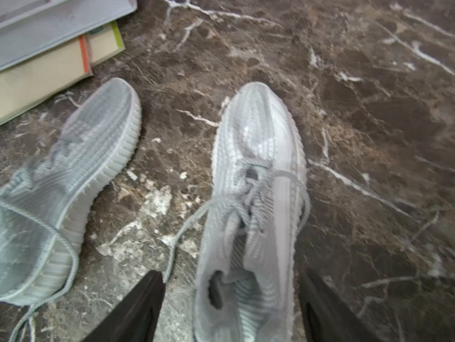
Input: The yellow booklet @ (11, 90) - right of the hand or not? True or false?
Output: false
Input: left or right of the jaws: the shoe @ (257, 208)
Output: right
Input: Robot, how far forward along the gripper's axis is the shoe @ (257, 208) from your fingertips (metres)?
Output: 0.054 metres
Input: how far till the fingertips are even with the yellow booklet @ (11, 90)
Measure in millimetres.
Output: 262 millimetres
